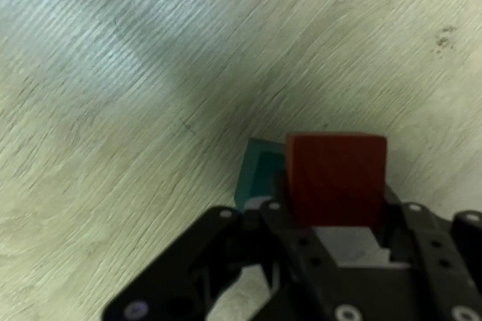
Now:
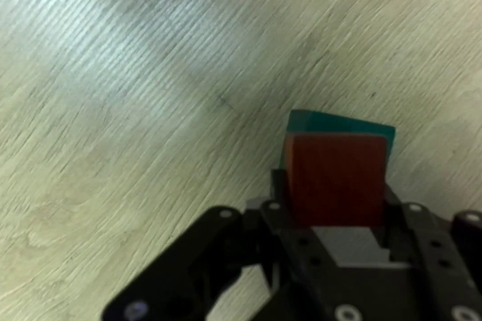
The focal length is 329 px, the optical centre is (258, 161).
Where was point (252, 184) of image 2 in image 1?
[212, 202]
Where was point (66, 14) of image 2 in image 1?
[35, 41]
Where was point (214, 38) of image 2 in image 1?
[180, 69]
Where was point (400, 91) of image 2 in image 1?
[349, 123]
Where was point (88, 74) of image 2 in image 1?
[57, 98]
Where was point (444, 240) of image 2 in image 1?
on the gripper
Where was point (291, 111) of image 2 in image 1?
[250, 138]
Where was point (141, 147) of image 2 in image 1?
[108, 167]
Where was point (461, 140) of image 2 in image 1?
[400, 167]
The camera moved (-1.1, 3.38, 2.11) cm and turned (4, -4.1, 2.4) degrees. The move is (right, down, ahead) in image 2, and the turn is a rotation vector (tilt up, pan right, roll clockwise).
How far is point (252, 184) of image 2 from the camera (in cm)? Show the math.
Match in image 1: (212, 202)
Lens distortion: small
With the camera's turn undone = (212, 202) rotated by (-4, 4.1, -2.4) degrees = (238, 227)
Parallax in y = 227 − 184 = 43 px
Pixels from centre = 227 − 161 = 66 px
Depth = (focal length × move down − pixels from centre × move ahead) / parallax = (329 × 3.38 − 66 × 2.11) / 43 = (1112.02 − 139.26) / 43 = 972.76 / 43 = 22.6 cm
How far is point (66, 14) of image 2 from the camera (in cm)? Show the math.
Match in image 1: (35, 41)
Lens distortion: small
With the camera's turn undone = (35, 41) rotated by (-4, 4.1, -2.4) degrees = (68, 79)
Parallax in y = 79 − 14 = 65 px
Pixels from centre = 79 − 161 = -82 px
Depth = (focal length × move down − pixels from centre × move ahead) / parallax = (329 × 3.38 − (-82) × 2.11) / 65 = (1112.02 − (-173.02)) / 65 = 1285.04 / 65 = 19.8 cm
